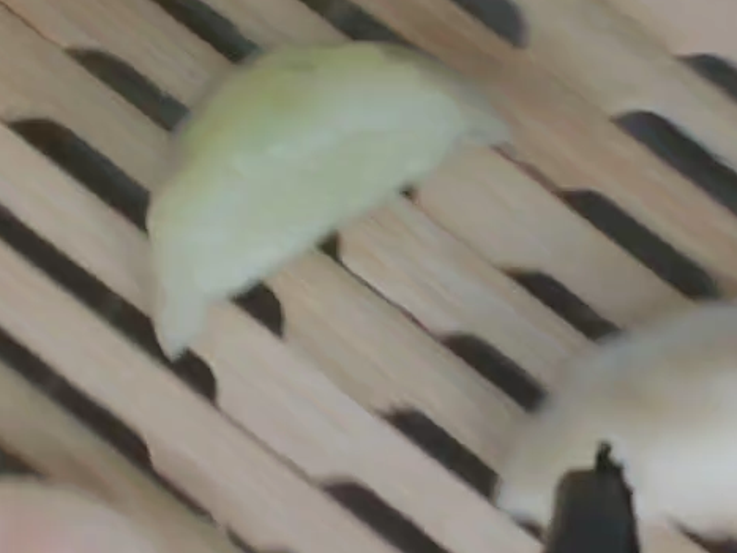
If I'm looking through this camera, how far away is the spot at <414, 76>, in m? 0.201m
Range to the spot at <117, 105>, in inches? 8.3in
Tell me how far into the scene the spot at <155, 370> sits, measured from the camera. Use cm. 20.5cm
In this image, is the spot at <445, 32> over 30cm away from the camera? no
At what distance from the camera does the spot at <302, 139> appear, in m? 0.198m
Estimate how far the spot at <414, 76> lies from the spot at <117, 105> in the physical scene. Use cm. 4.4cm
